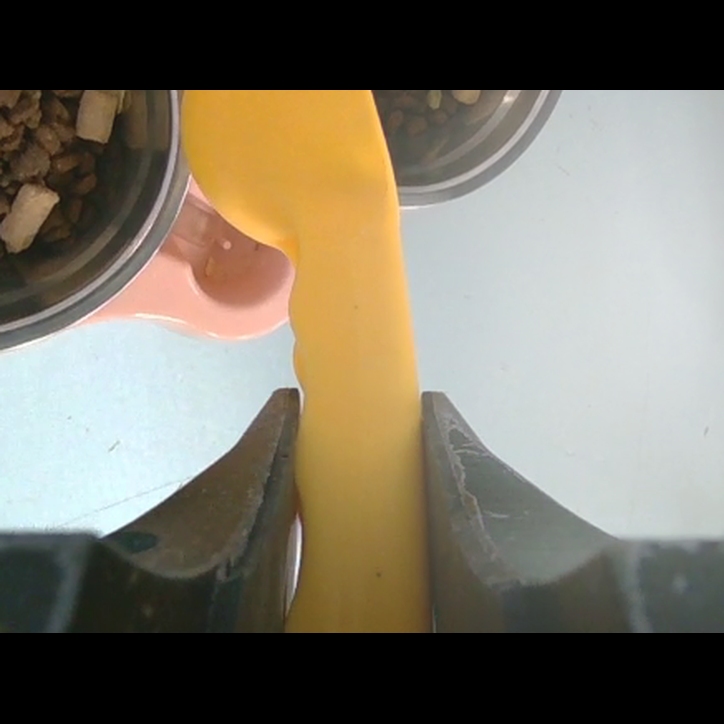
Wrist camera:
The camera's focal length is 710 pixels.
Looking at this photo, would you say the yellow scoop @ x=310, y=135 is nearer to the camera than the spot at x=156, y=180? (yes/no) Yes.
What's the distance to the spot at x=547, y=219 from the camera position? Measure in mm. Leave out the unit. 359
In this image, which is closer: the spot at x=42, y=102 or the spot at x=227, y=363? spot at x=42, y=102
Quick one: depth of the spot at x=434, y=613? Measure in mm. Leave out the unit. 107
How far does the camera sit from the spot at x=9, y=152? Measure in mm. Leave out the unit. 204
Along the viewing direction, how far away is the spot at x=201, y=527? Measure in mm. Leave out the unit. 80
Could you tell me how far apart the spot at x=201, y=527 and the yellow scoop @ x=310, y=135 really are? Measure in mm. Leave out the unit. 90
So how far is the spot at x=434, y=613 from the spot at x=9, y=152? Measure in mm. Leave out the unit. 178
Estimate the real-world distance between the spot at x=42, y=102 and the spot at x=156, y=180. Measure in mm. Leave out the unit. 41
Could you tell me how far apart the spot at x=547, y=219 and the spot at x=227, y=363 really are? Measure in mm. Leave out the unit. 177
